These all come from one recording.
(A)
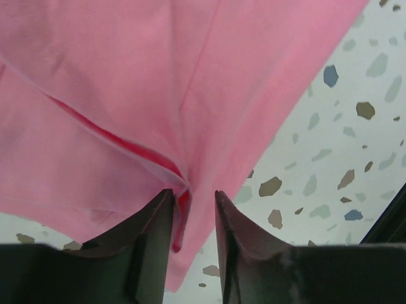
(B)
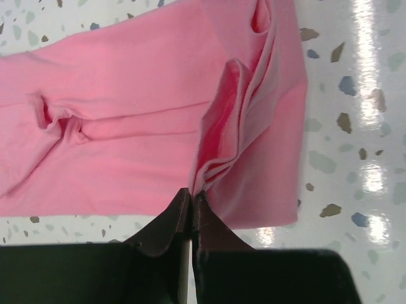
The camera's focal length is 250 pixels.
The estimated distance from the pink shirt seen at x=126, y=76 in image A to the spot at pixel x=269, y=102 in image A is 9.8 cm.
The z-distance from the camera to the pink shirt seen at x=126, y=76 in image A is 14.9 cm.
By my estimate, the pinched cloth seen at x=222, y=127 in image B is 16.4 cm from the camera.
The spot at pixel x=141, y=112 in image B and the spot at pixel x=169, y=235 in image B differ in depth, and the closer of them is the spot at pixel x=169, y=235 in image B.
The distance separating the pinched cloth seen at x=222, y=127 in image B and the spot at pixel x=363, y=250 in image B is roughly 17.9 cm.
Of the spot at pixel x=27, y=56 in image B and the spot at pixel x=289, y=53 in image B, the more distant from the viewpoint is the spot at pixel x=27, y=56 in image B.
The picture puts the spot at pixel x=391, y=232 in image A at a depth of 24.3 cm.
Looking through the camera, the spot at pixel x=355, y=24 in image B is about 20.8 cm away.
